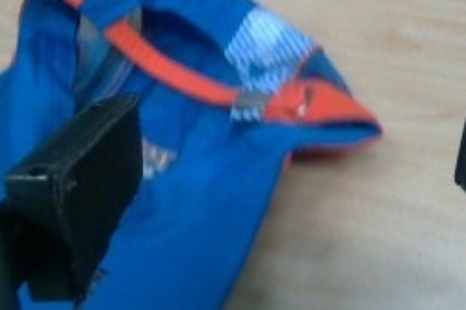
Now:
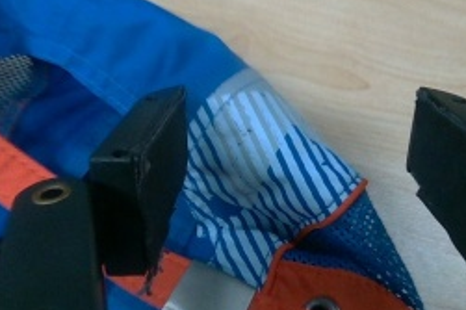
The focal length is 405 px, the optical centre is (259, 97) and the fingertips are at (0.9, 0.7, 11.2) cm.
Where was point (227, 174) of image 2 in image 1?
[257, 50]
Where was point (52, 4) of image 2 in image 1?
out of view
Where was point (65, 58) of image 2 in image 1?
[176, 6]
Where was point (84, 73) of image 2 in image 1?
[185, 12]
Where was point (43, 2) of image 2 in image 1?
out of view
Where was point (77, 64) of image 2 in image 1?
[181, 8]
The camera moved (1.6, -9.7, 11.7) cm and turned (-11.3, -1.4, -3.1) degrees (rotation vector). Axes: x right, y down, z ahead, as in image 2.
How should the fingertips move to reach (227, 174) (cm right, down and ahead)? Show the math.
Same point in image 1: (257, 50)
Lens distortion: small
Corrected for the turn = (257, 50) rotated by (11.3, 1.4, 3.1) degrees = (272, -34)
Disparity in y = -34 - 174 = -208 px
Pixels from centre = -34 - 97 = -131 px
Depth = (focal length × move down - pixels from centre × move ahead) / disparity = (405 × (-9.7) - (-131) × 11.7) / (-208) = (-3928.5 - (-1532.7)) / (-208) = -2395.8 / (-208) = 11.5 cm
Right of the camera = (x - centre x) × depth / focal length = (227 - 259) × 11.5 / 405 = -0.9 cm
Down from the camera = (y - centre y) × depth / focal length = (174 - 97) × 11.5 / 405 = 2.2 cm
From the fingertips = (right, down, depth) - fingertips = (-0.9, 2.2, 11.5) - (0.9, 0.7, 11.2) = (-1.8, 1.5, 0.3) cm
Between the fingers? maybe
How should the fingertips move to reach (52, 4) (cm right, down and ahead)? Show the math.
Same point in image 1: out of view, so can't triangulate
Estimated depth ≈ 12.0 cm
Right of the camera = (x - centre x) × depth / focal length = (52 - 259) × 12.0 / 405 = -6.1 cm
Down from the camera = (y - centre y) × depth / focal length = (4 - 97) × 12.0 / 405 = -2.8 cm
From the fingertips = (right, down, depth) - fingertips = (-6.1, -2.8, 12.0) - (0.9, 0.7, 11.2) = (-7.0, -3.5, 0.8) cm
Between the fingers? no
